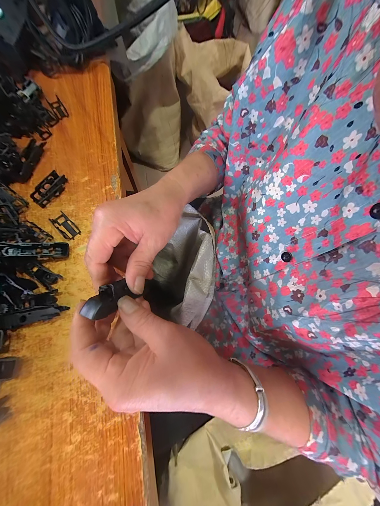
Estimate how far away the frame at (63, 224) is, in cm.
23.3
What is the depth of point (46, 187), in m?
0.236
